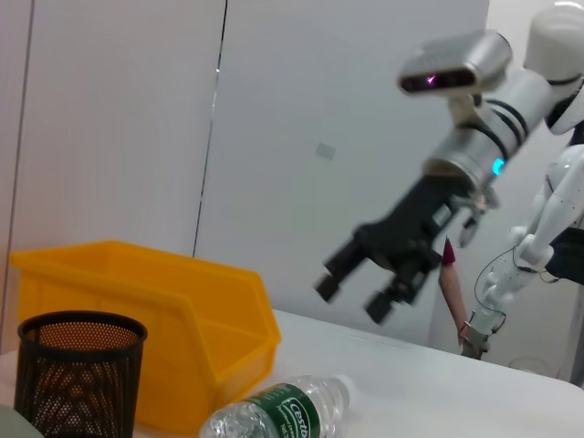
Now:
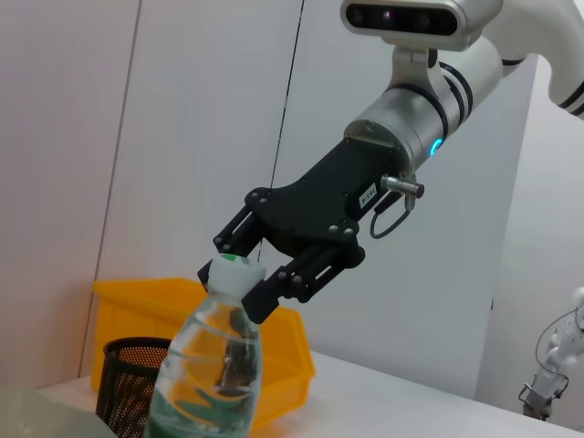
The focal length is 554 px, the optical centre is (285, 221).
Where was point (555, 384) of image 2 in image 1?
[493, 321]
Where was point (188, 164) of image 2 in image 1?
[115, 111]
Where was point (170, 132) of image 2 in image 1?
[91, 74]
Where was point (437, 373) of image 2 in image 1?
[391, 323]
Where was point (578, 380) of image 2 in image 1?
[513, 315]
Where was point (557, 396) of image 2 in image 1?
[494, 331]
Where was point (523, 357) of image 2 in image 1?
[461, 296]
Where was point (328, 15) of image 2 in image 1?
out of view
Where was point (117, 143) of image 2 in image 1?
[26, 87]
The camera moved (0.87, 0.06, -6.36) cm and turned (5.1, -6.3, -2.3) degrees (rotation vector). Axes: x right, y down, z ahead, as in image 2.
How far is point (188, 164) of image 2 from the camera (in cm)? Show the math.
Match in image 1: (115, 111)
Lens distortion: small
Corrected for the turn = (115, 111) rotated by (-5.1, 6.3, 2.3) degrees = (185, 158)
Disparity in y = 158 − 164 = -6 px, too small to triangulate
Estimated depth ≈ 76.1 cm
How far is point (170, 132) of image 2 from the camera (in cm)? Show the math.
Match in image 1: (91, 74)
Lens distortion: small
Corrected for the turn = (91, 74) rotated by (-5.1, 6.3, 2.3) degrees = (165, 123)
Disparity in y = 123 − 132 = -9 px, too small to triangulate
Estimated depth ≈ 71.3 cm
